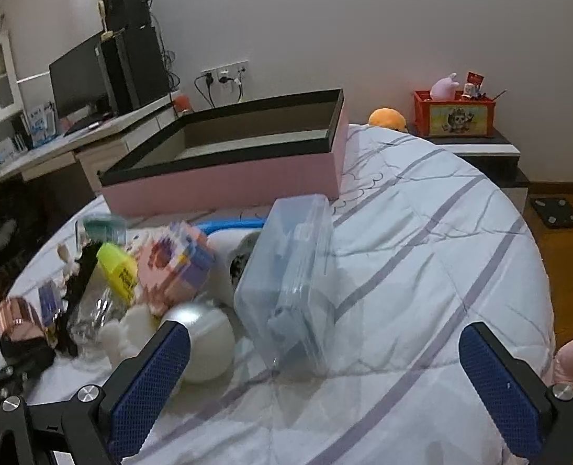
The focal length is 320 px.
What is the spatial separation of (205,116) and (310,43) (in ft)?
3.226

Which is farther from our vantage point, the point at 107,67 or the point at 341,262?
the point at 107,67

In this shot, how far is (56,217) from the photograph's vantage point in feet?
6.694

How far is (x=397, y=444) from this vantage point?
0.356ft

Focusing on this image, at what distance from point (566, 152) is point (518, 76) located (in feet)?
1.721

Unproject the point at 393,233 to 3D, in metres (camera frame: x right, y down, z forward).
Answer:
(0.078, 0.000, 0.228)

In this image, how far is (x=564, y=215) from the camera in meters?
1.132

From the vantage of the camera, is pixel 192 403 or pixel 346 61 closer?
pixel 192 403

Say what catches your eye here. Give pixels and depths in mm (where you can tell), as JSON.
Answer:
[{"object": "striped white quilt", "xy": [407, 398], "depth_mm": 125}, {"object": "clear plastic case", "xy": [287, 283]}, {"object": "open pink box", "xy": [235, 167], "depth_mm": 292}, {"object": "red crate", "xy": [457, 116], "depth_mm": 1080}]

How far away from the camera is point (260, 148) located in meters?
0.278

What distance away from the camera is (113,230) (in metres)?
0.278

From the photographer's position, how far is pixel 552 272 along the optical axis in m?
0.926

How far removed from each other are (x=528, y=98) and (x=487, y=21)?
0.421 metres

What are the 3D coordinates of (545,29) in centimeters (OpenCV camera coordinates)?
(114.1, -95.0, 88.5)

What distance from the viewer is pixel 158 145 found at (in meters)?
0.450

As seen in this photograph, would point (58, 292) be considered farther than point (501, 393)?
Yes

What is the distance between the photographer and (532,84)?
3.489 feet

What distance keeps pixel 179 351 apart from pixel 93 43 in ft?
5.776
